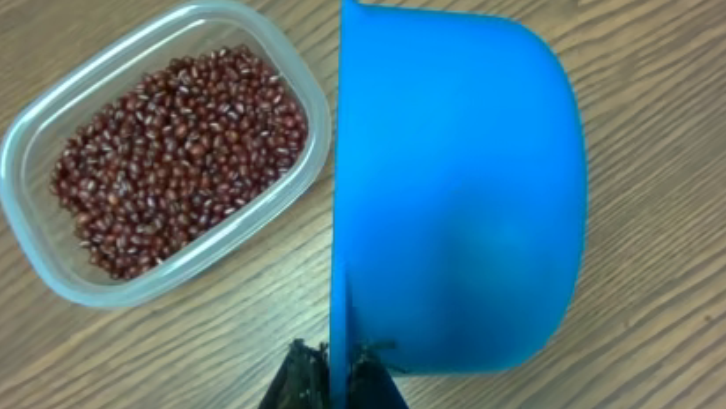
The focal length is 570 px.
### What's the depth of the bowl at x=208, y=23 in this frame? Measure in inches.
Approx. 11.8 in.

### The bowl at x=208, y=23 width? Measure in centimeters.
Approx. 16.1 cm.

